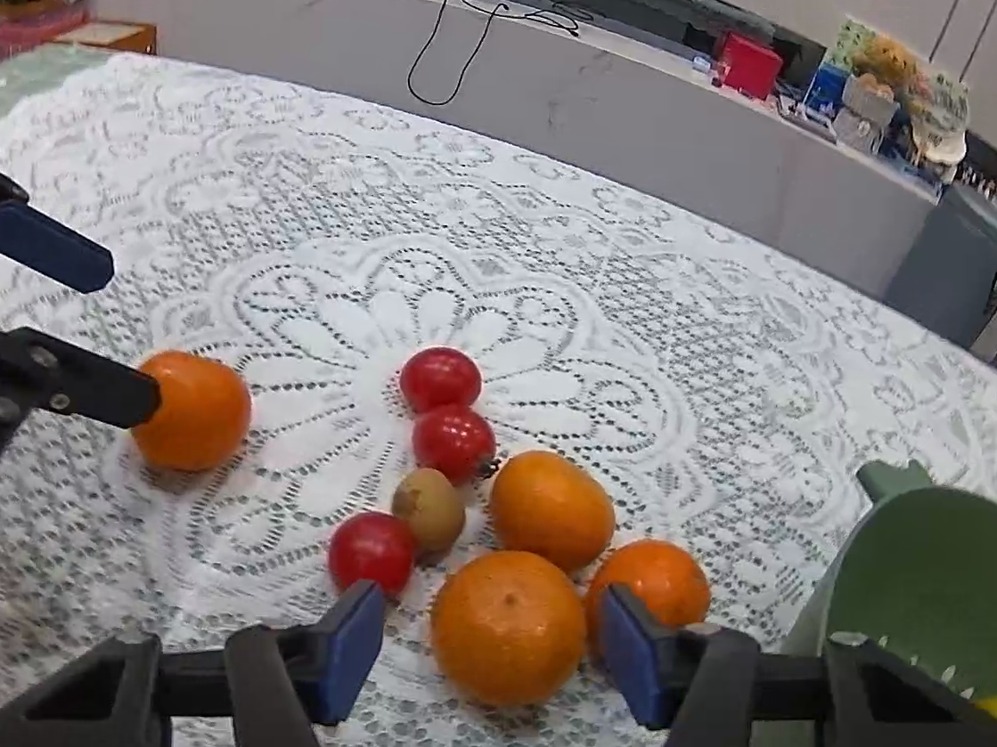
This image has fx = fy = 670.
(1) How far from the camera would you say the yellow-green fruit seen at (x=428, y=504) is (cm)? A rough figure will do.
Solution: About 22 cm
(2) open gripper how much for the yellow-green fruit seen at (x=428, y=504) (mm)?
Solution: About 20 mm
